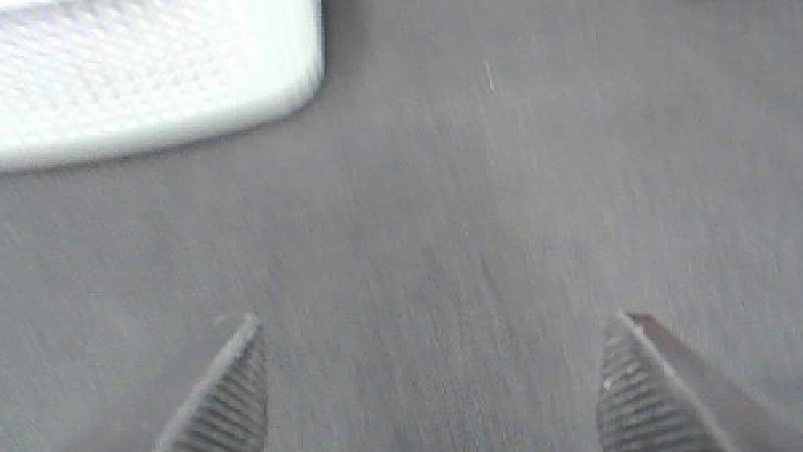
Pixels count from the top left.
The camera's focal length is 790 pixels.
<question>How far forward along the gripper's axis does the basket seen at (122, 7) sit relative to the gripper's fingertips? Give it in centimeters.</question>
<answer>26.9 cm.</answer>
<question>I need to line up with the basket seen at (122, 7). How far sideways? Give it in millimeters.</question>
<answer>138 mm to the left.</answer>
